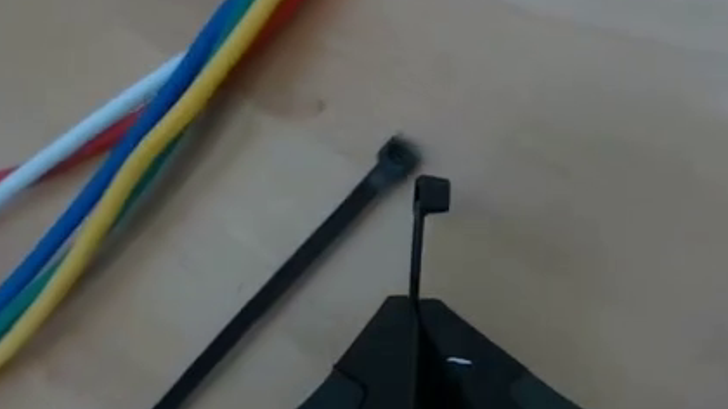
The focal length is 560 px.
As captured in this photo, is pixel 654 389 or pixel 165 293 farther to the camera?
pixel 165 293

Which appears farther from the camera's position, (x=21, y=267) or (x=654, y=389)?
(x=21, y=267)

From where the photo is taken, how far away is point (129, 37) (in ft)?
0.502

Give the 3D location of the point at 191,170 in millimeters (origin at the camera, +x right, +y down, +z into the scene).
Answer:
(-44, -9, 144)

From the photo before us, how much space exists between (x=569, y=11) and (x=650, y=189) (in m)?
0.043

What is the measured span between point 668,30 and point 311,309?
9.9 cm

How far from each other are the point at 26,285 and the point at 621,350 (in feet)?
0.479

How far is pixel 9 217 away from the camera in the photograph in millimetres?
154

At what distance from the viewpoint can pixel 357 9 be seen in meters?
0.139

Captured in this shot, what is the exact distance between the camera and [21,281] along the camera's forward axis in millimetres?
146

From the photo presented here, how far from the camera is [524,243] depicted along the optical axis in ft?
0.403

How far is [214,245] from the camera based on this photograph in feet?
0.459

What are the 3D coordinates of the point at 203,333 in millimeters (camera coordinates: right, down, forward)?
(-39, 32, 137)

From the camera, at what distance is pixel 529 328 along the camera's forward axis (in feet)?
0.394

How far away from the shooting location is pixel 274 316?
0.439 feet

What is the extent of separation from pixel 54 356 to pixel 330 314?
0.076 metres

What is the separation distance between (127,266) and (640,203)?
12.2 centimetres

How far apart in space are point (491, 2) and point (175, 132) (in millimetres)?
80

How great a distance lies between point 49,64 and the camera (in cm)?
15.8

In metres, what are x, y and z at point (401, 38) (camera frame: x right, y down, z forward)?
(0.009, -0.039, 0.136)
